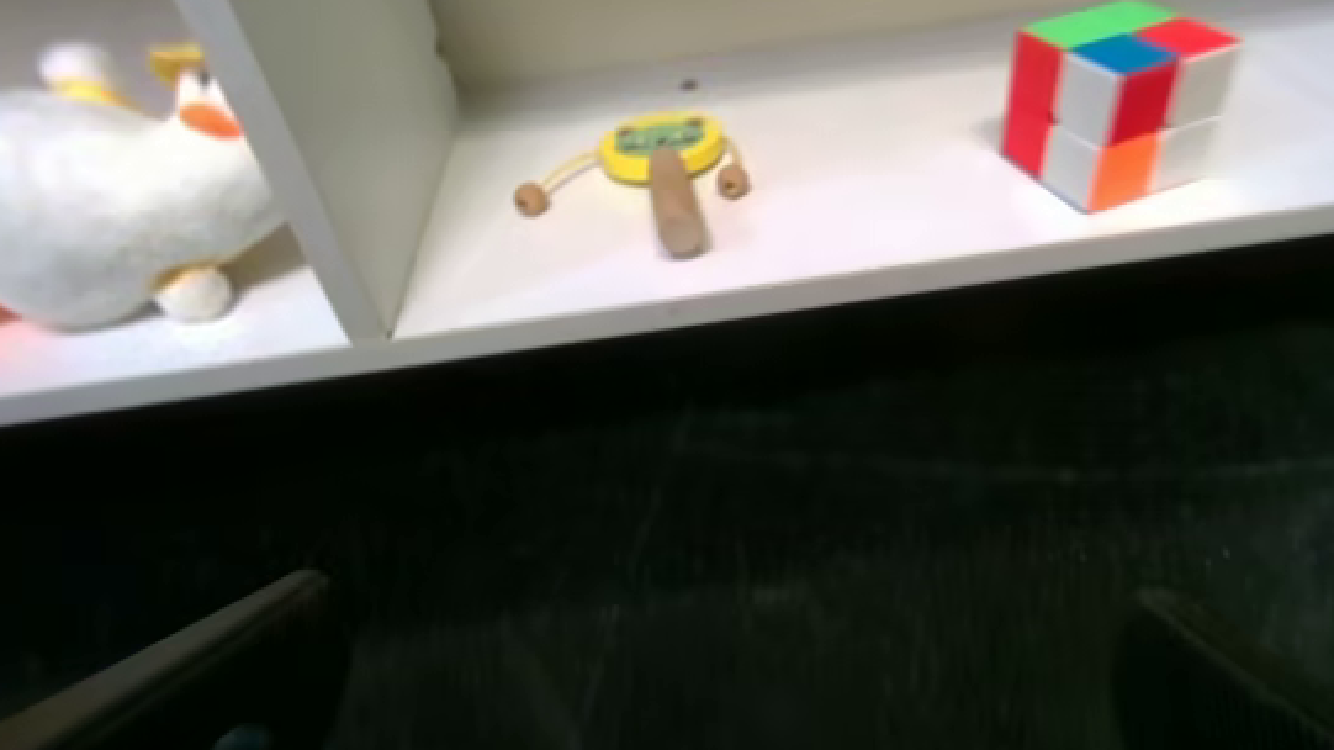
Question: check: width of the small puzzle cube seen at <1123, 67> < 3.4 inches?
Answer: Yes

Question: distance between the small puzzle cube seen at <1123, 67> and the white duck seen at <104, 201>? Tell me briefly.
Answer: About 12.3 inches, straight-line.

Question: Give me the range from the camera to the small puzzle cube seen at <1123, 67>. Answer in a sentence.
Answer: It's 9.5 inches away.

